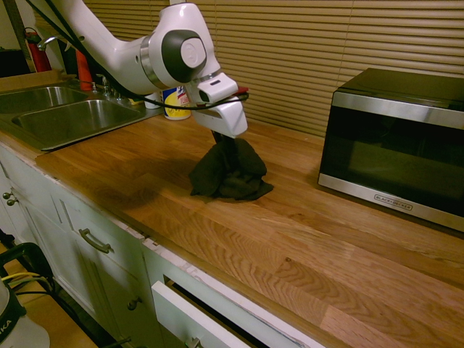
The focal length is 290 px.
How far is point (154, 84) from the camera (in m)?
0.50
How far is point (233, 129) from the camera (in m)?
0.55
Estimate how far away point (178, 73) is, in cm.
47.0
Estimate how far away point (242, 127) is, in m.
0.56
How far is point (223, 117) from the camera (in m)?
0.54
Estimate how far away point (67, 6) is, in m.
0.40
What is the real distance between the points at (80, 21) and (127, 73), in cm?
9.7
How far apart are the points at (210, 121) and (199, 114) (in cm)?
5.4
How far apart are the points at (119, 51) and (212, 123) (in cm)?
22.5
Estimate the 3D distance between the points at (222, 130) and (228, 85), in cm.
9.5
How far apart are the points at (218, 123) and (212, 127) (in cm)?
4.2
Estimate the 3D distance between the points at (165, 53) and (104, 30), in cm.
12.4
